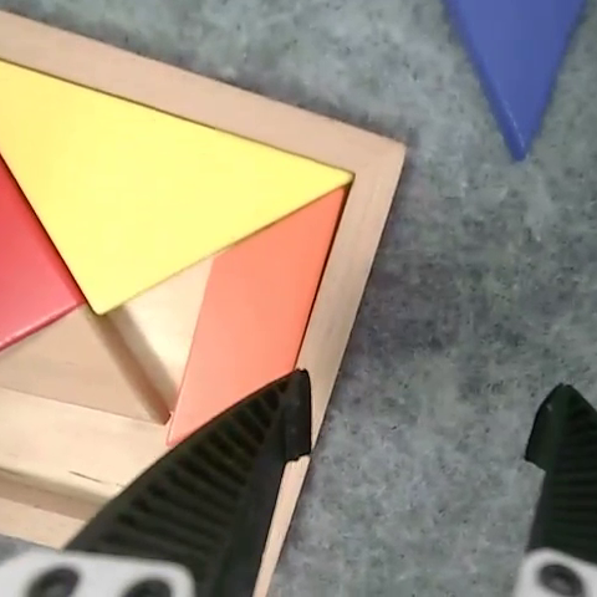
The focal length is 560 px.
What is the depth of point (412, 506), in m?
0.153
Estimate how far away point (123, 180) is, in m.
0.135
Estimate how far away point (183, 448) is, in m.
0.097
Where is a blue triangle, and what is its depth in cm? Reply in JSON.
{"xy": [515, 40], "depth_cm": 12.9}
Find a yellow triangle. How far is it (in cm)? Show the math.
Position in the image: (137, 189)
Opposite edges: (85, 295), (146, 107)
Span in pixels = sqrt((146 - 85)**2 + (295 - 107)**2) = 198 px
True span ~ 4.8 cm
Depth = focal length * true span / span in pixels = 560 * 4.8 / 198 = 13.6 cm
